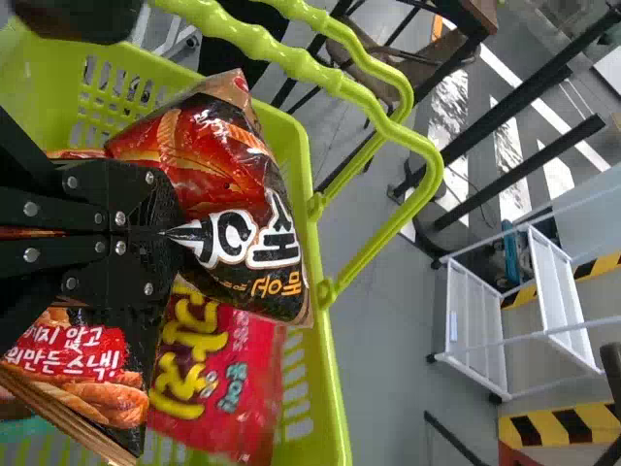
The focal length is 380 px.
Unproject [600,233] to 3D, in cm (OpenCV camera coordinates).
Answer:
(130.8, 1.3, 173.6)

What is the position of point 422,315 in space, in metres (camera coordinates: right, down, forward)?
(0.487, 0.382, 1.727)

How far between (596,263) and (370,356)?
110.3cm

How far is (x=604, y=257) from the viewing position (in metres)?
1.654

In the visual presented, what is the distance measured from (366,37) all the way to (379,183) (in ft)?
2.359

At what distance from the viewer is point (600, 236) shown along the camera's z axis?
172.7 cm

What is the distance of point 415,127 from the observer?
8.414 feet

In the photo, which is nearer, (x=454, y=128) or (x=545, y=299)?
(x=545, y=299)

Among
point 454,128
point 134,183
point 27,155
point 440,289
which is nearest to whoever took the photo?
point 27,155

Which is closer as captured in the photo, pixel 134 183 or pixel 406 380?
pixel 134 183

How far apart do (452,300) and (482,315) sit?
0.208m

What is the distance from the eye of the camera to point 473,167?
277.4 centimetres

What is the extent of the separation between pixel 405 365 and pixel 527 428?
1.847ft

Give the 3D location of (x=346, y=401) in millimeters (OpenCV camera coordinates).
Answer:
(112, 595, 1325)

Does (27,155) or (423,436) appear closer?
(27,155)

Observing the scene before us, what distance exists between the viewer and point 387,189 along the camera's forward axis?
6.778 feet

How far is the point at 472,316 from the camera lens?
5.872 feet

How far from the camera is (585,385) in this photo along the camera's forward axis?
1.418 meters

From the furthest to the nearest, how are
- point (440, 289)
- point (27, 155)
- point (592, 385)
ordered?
point (440, 289) → point (592, 385) → point (27, 155)

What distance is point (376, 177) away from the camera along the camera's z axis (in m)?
2.071

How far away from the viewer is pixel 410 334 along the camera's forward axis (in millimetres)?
1631

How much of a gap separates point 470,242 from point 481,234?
217mm

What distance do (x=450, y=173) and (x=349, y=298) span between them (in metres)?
1.395
